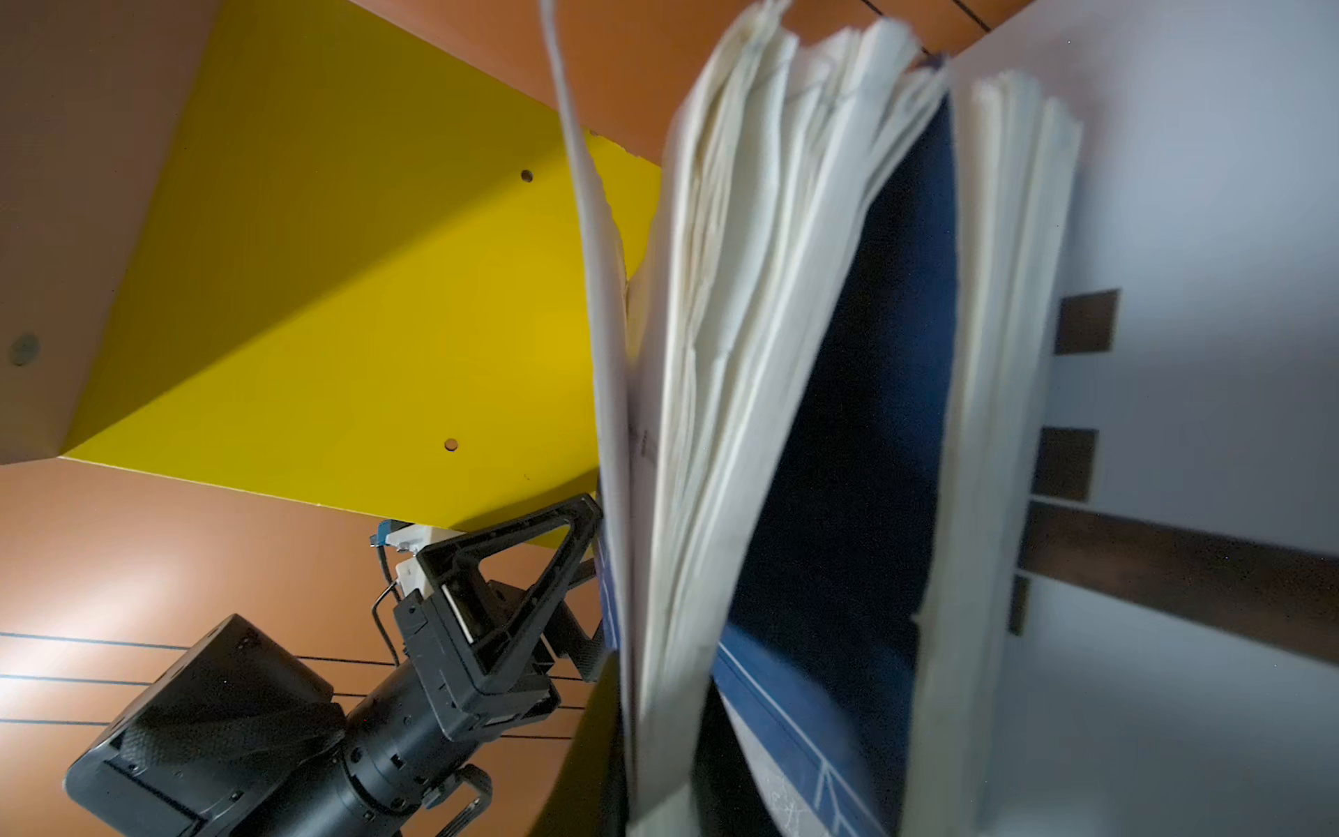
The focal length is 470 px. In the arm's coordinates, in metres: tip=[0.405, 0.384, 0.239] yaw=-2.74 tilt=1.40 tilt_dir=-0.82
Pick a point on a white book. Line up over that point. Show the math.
White book: pixel (1008, 363)
Spot straight below the gripper: (790, 692)
Error right in the picture ≈ 0.071 m
Error up in the picture ≈ 0.033 m
Picture right, in the arm's axes = (cos(yaw), sin(yaw)) = (cos(-2.74), sin(-2.74)) = (-0.920, -0.391)
Picture up, in the arm's axes = (-sin(yaw), cos(yaw)) = (0.391, -0.920)
Move = error right × picture right + error up × picture up = 0.071 × (-0.920, -0.391) + 0.033 × (0.391, -0.920) = (-0.052, -0.058) m
Goal = tip + move = (0.405, 0.384) + (-0.052, -0.058) = (0.353, 0.326) m
Distance to move = √((-0.052)² + (-0.058)²) = 0.078 m
Lined up to begin with (within 0.02 m)? 0.078 ≥ 0.02, so no
